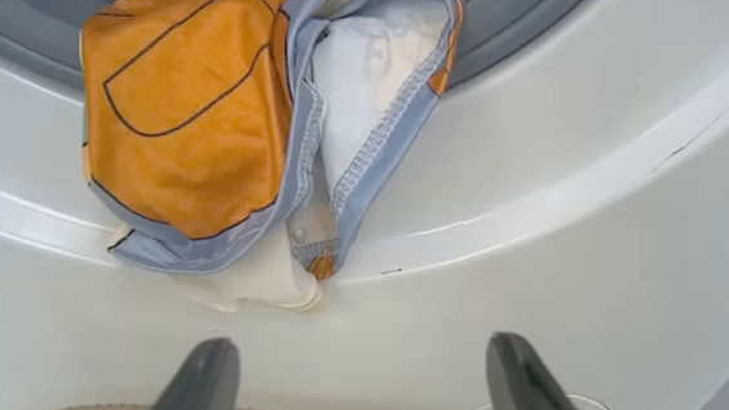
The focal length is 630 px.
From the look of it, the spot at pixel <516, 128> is 0.251 m from the camera.
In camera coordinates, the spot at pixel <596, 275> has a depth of 0.285 m.
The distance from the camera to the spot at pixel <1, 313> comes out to 0.299 m.
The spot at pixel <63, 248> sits 0.274 m from the camera.
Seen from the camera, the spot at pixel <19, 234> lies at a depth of 0.268 m.
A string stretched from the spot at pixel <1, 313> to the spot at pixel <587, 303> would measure 0.281 m.
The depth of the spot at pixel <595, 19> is 0.222 m.
